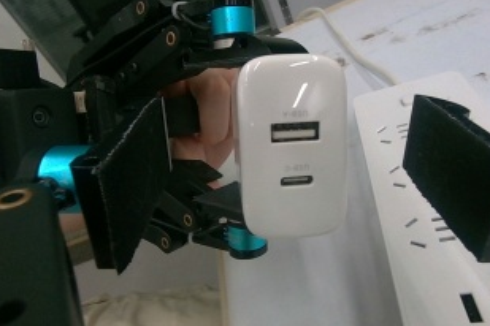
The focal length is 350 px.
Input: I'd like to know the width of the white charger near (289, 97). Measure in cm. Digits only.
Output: 2.9
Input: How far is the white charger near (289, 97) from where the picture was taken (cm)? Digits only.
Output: 9.0
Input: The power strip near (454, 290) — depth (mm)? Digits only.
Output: 154
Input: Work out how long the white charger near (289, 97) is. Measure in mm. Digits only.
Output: 49
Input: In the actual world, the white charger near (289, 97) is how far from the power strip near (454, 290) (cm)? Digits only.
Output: 12.9
